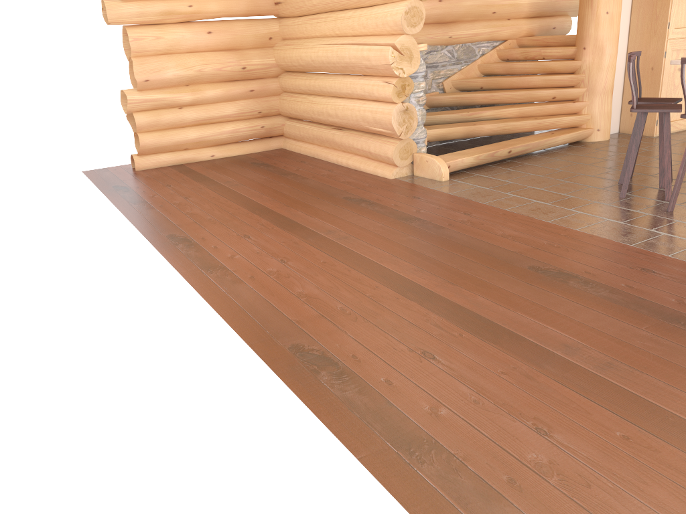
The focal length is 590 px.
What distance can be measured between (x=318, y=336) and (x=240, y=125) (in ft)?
20.8

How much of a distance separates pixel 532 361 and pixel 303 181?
4684 mm

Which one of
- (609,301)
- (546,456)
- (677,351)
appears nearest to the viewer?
(546,456)

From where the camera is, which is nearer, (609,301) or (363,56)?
(609,301)

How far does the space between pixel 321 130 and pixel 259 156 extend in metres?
1.11

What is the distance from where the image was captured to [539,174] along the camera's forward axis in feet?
22.7

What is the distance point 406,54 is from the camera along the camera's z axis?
6.72m

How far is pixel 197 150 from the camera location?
354 inches

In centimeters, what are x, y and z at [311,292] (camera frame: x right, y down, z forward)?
(-22, 25, 417)

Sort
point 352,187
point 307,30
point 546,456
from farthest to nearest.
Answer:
point 307,30
point 352,187
point 546,456

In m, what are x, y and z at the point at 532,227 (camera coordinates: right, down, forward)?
(1.65, -0.25, 5.16)

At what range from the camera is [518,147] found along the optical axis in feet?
25.0

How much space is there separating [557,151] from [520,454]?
640cm

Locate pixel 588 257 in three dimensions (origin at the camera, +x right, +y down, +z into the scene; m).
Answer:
(1.84, 0.00, 4.44)

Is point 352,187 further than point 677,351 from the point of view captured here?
Yes

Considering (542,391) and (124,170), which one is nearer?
(542,391)

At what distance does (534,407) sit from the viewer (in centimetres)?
276

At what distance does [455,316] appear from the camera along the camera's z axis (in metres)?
3.68

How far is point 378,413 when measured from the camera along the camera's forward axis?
2.80 meters

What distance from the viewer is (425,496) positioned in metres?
2.28

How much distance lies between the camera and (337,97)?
318 inches

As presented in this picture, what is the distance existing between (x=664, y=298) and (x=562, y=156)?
4403 mm

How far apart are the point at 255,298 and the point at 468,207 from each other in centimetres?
263
